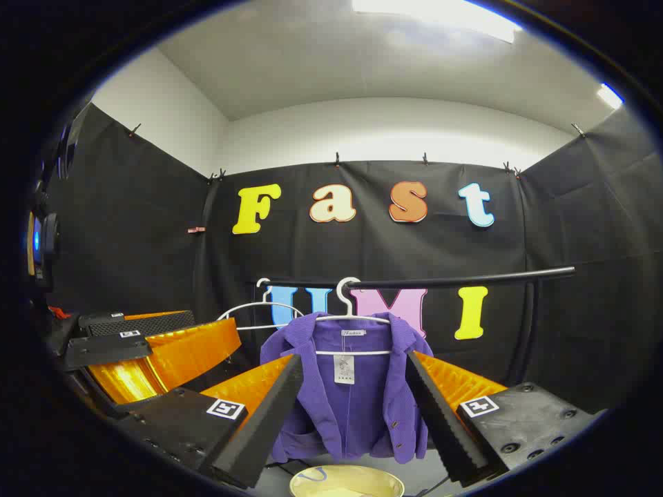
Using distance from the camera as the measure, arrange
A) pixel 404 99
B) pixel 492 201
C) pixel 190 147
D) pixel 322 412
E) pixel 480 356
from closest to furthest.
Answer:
pixel 322 412 → pixel 480 356 → pixel 492 201 → pixel 190 147 → pixel 404 99

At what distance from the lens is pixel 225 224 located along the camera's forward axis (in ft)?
3.638

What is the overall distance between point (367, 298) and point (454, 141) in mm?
1666

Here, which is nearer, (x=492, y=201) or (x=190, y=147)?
(x=492, y=201)

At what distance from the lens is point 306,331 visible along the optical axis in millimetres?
395

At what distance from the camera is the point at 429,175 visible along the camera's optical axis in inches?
41.65

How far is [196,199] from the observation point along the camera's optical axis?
1.097 m

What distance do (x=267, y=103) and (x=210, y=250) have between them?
1.946 metres

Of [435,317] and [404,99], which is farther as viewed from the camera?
[404,99]

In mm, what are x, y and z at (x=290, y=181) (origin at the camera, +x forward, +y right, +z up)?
(1144, -230, 414)

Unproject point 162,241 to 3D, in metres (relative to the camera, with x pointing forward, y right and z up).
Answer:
(0.868, -0.860, 0.049)

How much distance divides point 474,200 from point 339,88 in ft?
6.118

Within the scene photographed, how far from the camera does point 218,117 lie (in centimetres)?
174.4

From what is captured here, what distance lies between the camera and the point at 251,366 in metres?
0.909

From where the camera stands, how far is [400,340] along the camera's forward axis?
15.52 inches

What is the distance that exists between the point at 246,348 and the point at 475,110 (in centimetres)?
315.8

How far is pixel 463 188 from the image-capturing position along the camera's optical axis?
3.303ft

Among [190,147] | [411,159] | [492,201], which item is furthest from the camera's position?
[190,147]

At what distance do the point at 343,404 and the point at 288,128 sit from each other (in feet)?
7.373

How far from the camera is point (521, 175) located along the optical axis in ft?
3.164

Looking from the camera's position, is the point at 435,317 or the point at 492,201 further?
the point at 492,201

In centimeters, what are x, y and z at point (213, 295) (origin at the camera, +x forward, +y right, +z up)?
(101.9, -62.8, -27.1)

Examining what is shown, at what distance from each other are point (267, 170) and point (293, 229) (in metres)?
0.478
